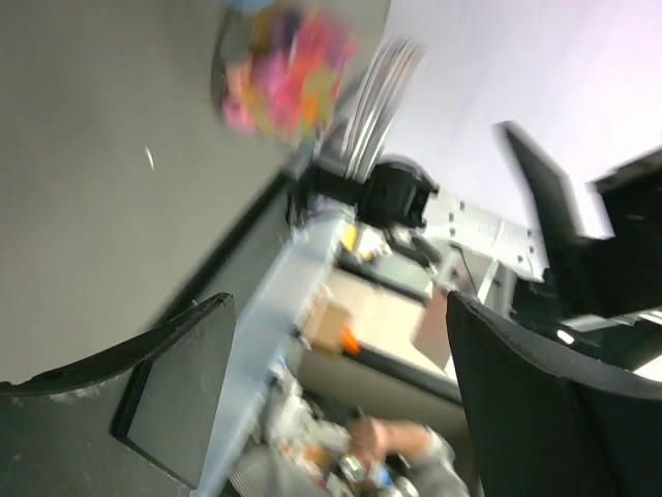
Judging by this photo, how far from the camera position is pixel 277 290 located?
0.620m

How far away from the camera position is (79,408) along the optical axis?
0.200 feet

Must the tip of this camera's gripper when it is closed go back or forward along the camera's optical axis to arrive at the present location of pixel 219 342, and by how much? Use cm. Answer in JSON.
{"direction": "back", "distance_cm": 2.1}

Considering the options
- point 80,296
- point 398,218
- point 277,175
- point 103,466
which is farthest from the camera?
point 398,218

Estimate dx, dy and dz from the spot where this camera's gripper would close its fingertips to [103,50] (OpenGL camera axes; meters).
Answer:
(-0.089, 0.094, -0.002)

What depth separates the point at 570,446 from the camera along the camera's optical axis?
2.60 inches

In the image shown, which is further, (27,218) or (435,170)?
(435,170)

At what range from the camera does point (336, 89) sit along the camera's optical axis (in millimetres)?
226

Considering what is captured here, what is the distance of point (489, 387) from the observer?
0.334 ft

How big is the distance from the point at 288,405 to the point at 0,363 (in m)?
0.947

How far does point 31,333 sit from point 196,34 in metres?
0.158

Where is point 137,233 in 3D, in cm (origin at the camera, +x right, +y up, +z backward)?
(-10.8, 0.9, -21.8)

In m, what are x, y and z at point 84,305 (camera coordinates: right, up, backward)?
(-0.125, -0.028, -0.199)

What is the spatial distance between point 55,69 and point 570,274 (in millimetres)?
261

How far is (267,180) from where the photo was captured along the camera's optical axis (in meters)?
0.396

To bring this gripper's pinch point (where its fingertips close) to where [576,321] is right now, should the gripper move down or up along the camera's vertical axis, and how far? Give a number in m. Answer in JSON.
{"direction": "down", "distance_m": 0.023}

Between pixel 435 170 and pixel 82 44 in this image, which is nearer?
pixel 82 44

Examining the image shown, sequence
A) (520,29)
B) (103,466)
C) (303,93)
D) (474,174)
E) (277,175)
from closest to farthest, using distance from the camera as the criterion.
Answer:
1. (103,466)
2. (303,93)
3. (277,175)
4. (520,29)
5. (474,174)

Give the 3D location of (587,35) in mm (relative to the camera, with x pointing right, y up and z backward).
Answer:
(378, 321, -602)

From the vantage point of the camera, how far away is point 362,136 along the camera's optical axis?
0.232 metres

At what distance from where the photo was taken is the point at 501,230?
52.5 centimetres

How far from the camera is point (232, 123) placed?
0.888 ft

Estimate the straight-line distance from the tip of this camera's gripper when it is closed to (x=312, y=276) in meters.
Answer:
0.793

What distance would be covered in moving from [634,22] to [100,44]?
2.339 ft

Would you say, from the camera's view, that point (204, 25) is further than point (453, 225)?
No

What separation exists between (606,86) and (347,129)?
613 mm

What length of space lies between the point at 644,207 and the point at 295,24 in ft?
0.759
